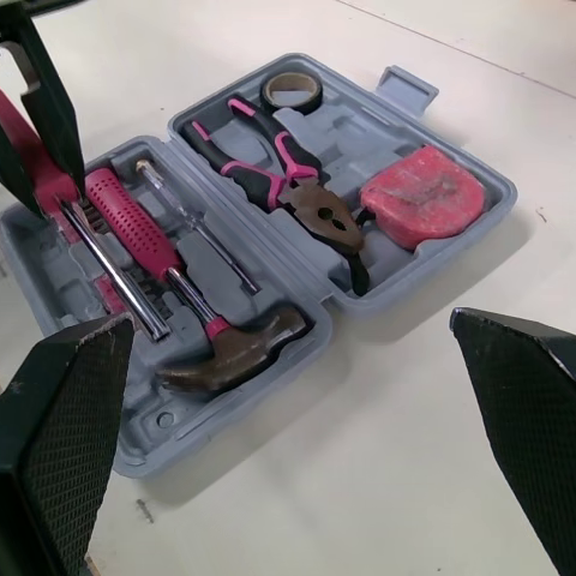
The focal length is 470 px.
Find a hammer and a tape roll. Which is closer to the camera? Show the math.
Hammer: pixel (244, 353), depth ≈ 22.2 cm
Tape roll: pixel (297, 90), depth ≈ 34.3 cm
Comparison: 22.2 < 34.3
Closer to the camera: hammer
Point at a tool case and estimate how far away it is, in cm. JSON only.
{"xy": [361, 131], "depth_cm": 30.4}
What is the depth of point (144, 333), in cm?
22.4
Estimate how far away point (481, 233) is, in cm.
24.7
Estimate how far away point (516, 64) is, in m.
0.35
